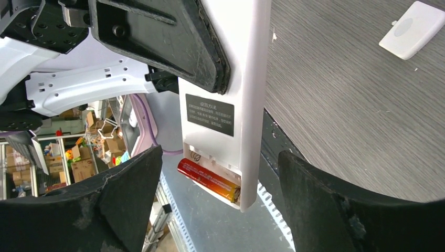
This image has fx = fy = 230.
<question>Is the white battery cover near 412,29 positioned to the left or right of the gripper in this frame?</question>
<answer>I'd say right.</answer>
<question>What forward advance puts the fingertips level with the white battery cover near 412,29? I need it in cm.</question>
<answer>14.3 centimetres.</answer>
